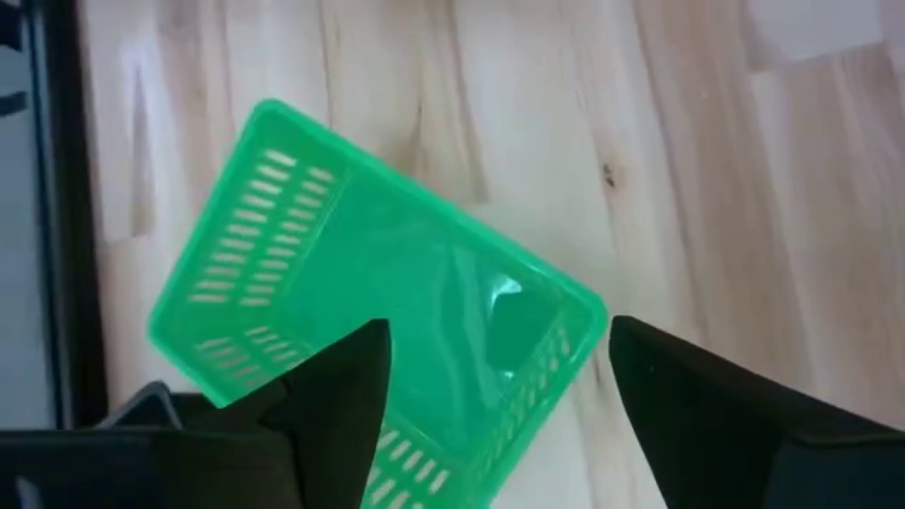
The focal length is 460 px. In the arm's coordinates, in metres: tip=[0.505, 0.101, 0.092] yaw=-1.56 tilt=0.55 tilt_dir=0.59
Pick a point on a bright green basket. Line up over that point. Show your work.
Bright green basket: pixel (354, 296)
Where the gripper would land: (548, 324)
Offset right in the image ≈ -0.092 m
Offset up in the image ≈ 0.013 m
Image right, in the arm's axes = (cos(yaw), sin(yaw)) = (cos(-1.56), sin(-1.56)) = (0.011, -1.000)
Image up, in the arm's axes = (-sin(yaw), cos(yaw)) = (1.000, 0.011)
Move = offset right × image right + offset up × image up = -0.092 × (0.011, -1.000) + 0.013 × (1.000, 0.011) = (0.012, 0.092) m
New position = tip + move = (0.505, 0.101) + (0.012, 0.092) = (0.517, 0.193) m
Distance to move = √(0.012² + 0.092²) = 0.093 m
Lined up before moving (within 0.02 m)? 0.093 ≥ 0.02, so no
